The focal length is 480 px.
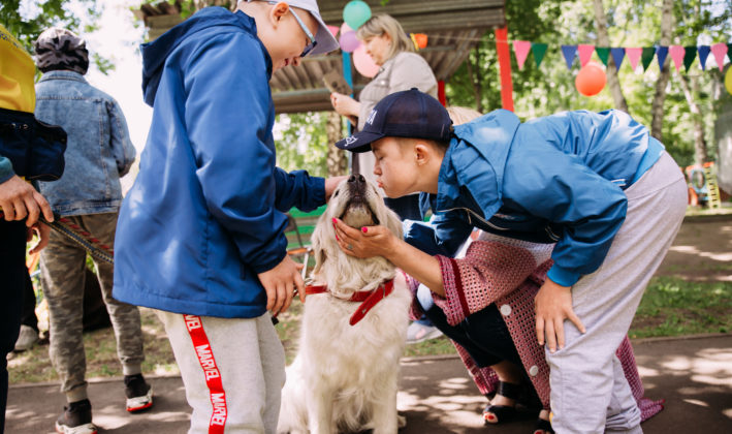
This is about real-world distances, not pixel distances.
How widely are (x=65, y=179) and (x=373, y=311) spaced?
204 centimetres

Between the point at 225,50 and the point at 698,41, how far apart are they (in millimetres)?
20058

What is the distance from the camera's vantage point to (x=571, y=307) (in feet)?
6.40

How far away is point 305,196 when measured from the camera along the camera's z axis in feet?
7.47

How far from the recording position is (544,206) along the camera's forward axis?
178 cm

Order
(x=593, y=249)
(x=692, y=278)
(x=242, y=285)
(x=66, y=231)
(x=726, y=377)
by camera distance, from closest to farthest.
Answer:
(x=242, y=285) < (x=593, y=249) < (x=66, y=231) < (x=726, y=377) < (x=692, y=278)

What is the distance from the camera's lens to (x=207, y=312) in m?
1.43

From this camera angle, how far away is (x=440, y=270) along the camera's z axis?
2.36 meters

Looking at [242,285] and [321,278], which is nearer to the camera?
[242,285]

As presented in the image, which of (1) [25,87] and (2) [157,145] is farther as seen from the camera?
(1) [25,87]

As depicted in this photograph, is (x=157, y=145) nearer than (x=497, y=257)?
Yes

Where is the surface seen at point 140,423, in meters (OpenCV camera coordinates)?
(-1.41, 1.29, 3.03)

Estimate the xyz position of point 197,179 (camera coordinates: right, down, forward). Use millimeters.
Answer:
(-517, -116, 1484)

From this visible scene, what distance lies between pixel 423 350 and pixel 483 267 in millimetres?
1959

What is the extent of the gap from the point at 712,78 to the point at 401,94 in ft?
95.3

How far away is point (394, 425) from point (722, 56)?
8401 millimetres

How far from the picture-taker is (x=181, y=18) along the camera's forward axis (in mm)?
7633

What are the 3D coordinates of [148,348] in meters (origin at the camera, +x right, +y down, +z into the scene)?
(-2.12, 1.28, 4.71)

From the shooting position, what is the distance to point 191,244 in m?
1.43

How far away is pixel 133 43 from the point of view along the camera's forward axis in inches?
708

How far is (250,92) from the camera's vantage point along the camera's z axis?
58.0 inches

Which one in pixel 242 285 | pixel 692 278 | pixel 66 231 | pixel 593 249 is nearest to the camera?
pixel 242 285

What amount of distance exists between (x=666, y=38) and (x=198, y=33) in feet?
34.8
